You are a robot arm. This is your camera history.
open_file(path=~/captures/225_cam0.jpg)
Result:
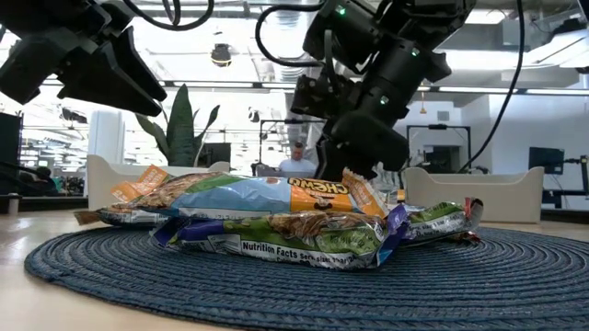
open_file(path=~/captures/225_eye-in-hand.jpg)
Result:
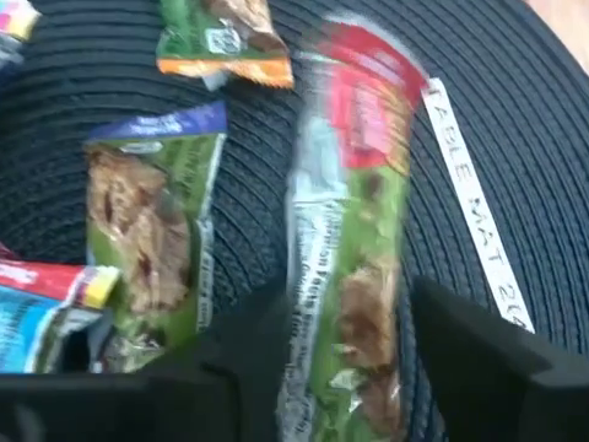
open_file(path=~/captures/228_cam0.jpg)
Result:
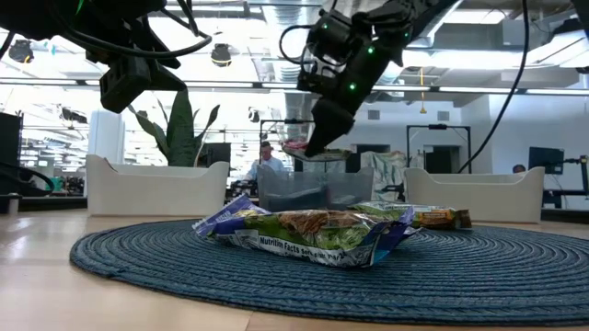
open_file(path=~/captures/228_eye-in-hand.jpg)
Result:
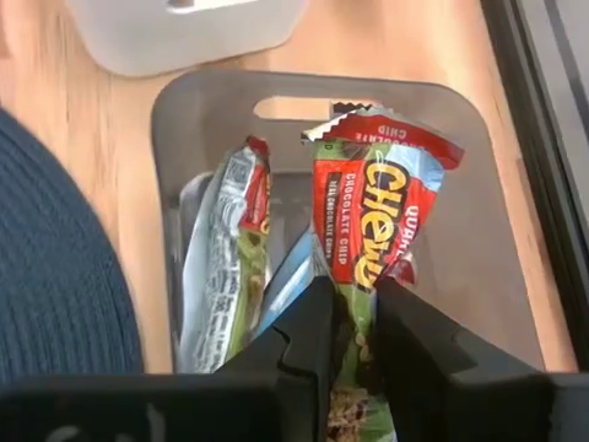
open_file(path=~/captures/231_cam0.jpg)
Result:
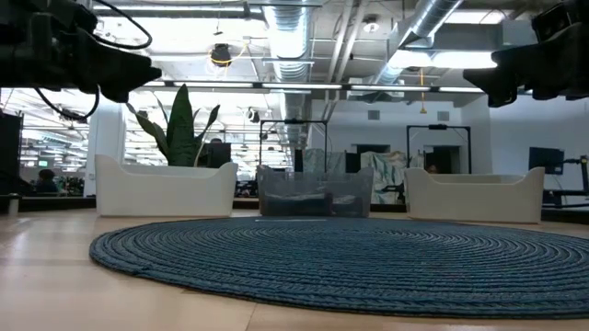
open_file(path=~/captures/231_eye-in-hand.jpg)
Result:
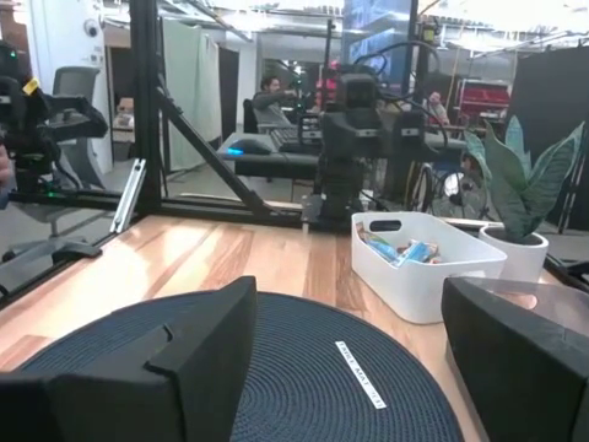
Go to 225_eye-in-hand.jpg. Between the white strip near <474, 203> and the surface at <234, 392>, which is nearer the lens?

surface at <234, 392>

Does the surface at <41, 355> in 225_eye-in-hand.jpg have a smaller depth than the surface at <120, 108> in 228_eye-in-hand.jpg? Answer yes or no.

yes

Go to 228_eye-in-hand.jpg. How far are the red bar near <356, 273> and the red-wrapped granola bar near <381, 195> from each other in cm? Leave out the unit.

1.9

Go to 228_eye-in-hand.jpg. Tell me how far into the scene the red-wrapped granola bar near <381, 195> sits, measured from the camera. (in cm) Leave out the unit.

9.5

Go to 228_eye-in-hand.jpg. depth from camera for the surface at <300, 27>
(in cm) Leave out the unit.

25.6

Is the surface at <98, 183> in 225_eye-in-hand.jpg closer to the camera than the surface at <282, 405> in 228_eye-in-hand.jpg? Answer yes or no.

no

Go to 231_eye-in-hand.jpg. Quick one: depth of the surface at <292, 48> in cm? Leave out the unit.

433.4

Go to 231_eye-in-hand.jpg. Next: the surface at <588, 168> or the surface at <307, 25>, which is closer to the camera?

surface at <588, 168>

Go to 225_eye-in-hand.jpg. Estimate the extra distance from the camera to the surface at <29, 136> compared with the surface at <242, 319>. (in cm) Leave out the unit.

4.9

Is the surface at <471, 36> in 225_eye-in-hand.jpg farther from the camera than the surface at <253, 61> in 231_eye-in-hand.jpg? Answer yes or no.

no

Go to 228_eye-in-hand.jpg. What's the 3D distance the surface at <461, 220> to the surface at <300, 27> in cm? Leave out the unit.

16.0

